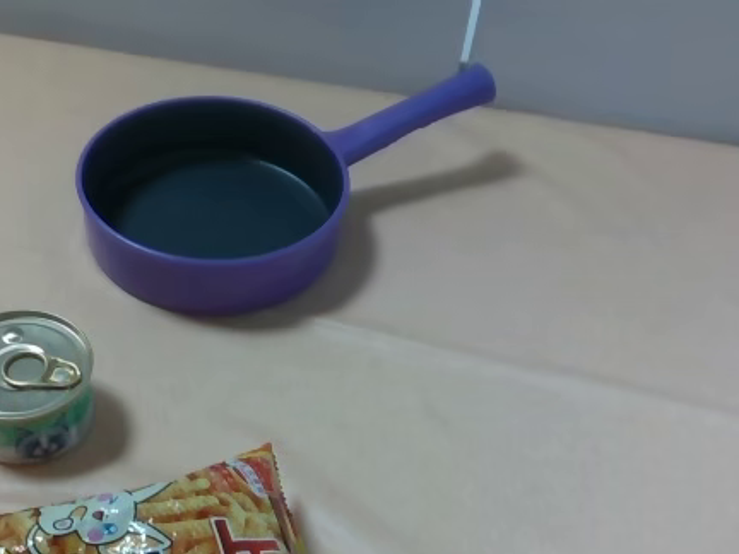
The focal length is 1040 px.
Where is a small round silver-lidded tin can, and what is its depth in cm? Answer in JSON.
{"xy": [17, 368], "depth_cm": 45.2}
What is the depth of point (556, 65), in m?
0.63
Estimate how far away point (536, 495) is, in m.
0.46
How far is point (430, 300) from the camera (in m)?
0.54
